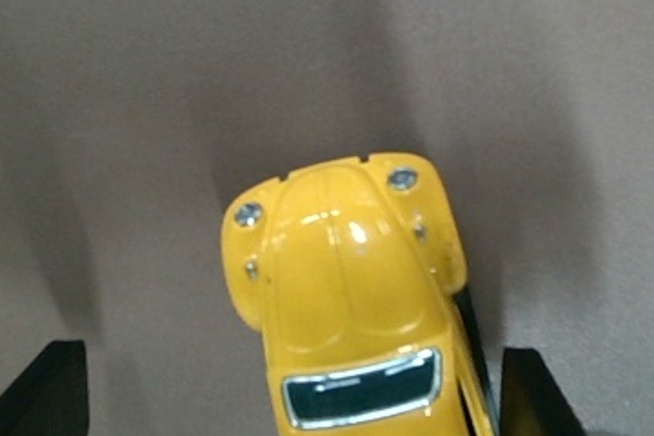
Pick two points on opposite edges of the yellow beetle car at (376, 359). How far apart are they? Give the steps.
Actual size ~ 3.8 cm
Edges: (269, 386), (466, 337)
Size in pixels = sqrt((466 - 269)**2 + (386 - 337)**2) = 203 px
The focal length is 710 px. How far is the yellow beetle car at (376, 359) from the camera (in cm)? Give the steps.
Distance from the camera = focal length * actual size / size in pixels = 710 * 3.8 / 203 = 13.3 cm
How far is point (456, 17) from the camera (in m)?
0.146
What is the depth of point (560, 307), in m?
0.154
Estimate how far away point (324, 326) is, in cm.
12.7
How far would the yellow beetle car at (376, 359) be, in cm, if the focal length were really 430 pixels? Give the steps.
Distance from the camera = focal length * actual size / size in pixels = 430 * 3.8 / 203 = 8.0 cm
